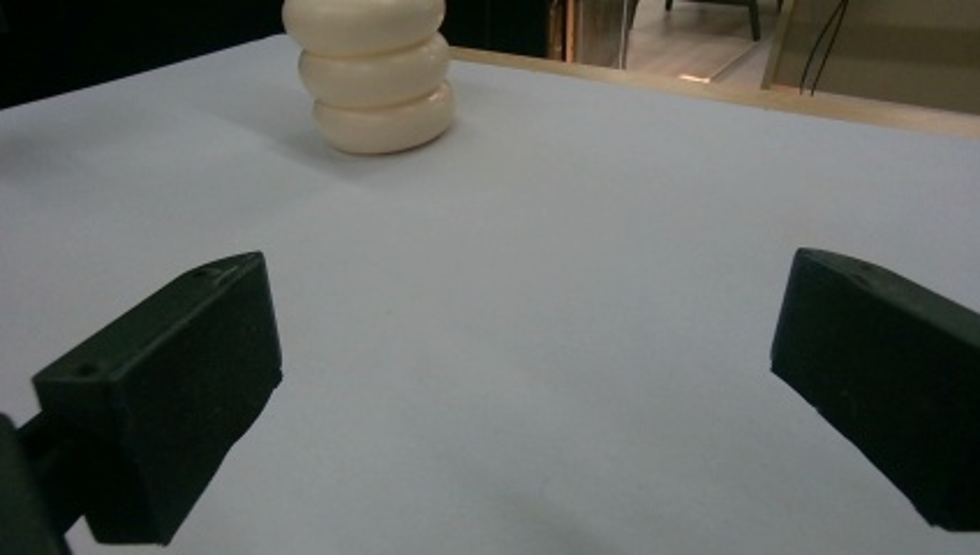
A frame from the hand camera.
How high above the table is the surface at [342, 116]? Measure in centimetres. It's 2.9 cm up.
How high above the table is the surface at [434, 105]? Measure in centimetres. Its height is 2.6 cm.
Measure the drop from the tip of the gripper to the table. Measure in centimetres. I'd estimate 6.9 cm.
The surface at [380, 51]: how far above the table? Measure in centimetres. It's 6.6 cm up.
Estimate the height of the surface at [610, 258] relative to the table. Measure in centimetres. Its height is 0.0 cm.
